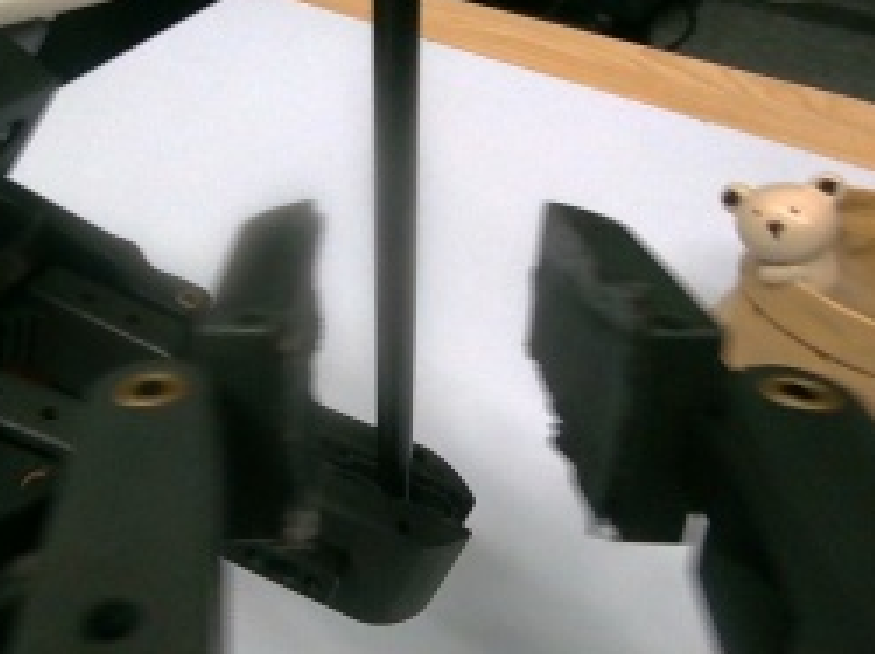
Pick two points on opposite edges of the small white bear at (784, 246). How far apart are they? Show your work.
Physical size ≈ 3.1 cm
Endpoints: (784, 183), (784, 281)
Size in pixels = 281 - 183 = 98 px
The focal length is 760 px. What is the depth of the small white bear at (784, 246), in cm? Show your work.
Depth = focal length * physical size / size in pixels = 760 * 3.1 / 98 = 24.0 cm
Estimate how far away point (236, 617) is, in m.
0.259
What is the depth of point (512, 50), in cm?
56.1
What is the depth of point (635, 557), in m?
0.257
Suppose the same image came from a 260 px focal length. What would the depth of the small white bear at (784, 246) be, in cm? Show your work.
Depth = focal length * physical size / size in pixels = 260 * 3.1 / 98 = 8.2 cm
